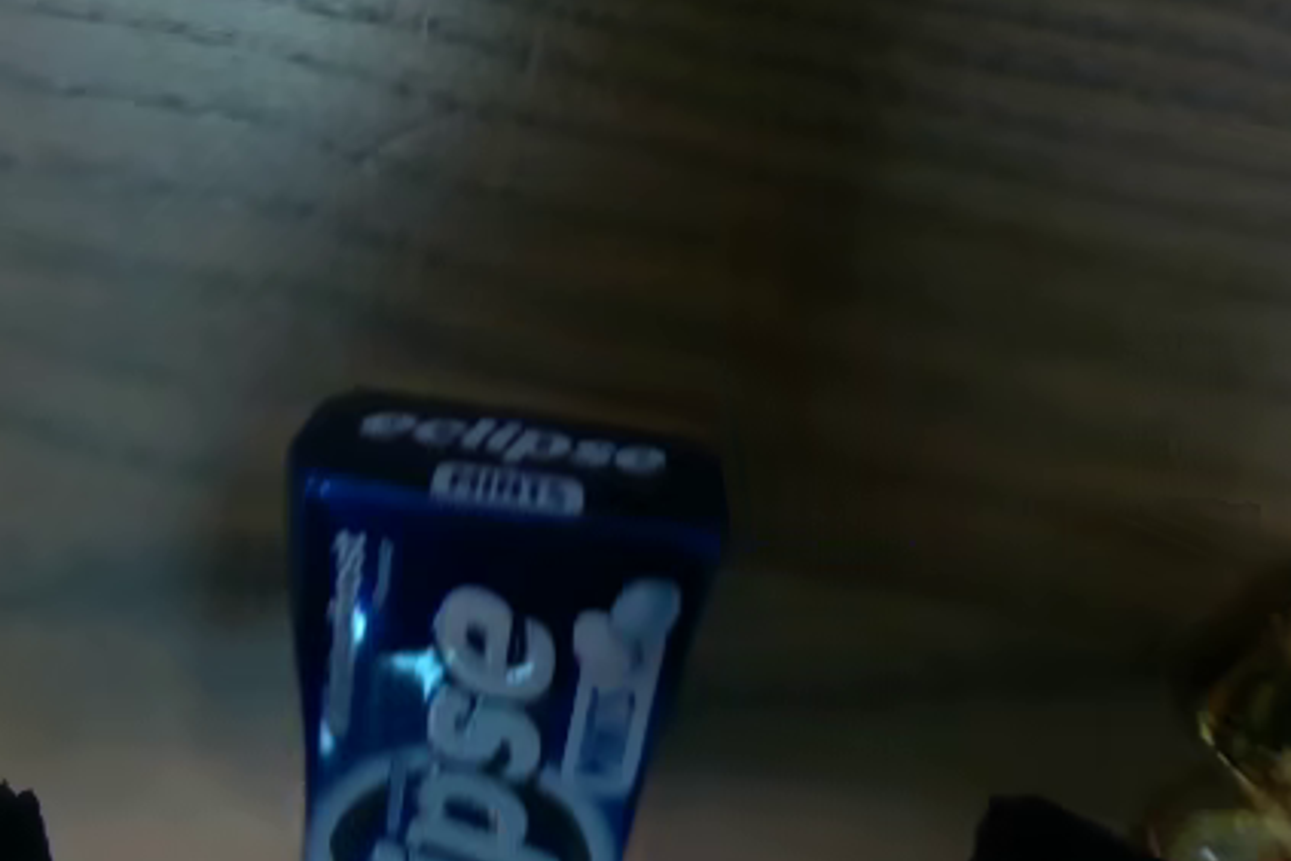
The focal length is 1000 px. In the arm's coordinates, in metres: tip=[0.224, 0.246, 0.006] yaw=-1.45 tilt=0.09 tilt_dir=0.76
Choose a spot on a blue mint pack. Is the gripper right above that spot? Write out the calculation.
Blue mint pack: at (489, 731)
Spot straight below the gripper: (522, 795)
Offset right in the image ≈ -0.003 m
Offset up in the image ≈ 0.011 m
Image right, in the arm's axes = (cos(yaw), sin(yaw)) = (cos(-1.45), sin(-1.45)) = (0.121, -0.993)
Image up, in the arm's axes = (-sin(yaw), cos(yaw)) = (0.993, 0.121)
Move = offset right × image right + offset up × image up = -0.003 × (0.121, -0.993) + 0.011 × (0.993, 0.121) = (0.011, 0.004) m
Target = tip + move = (0.224, 0.246) + (0.011, 0.004) = (0.235, 0.250) m
Length of the move = √(0.011² + 0.004²) = 0.012 m
Lined up (within 0.02 m)? 0.012 < 0.02, so yes
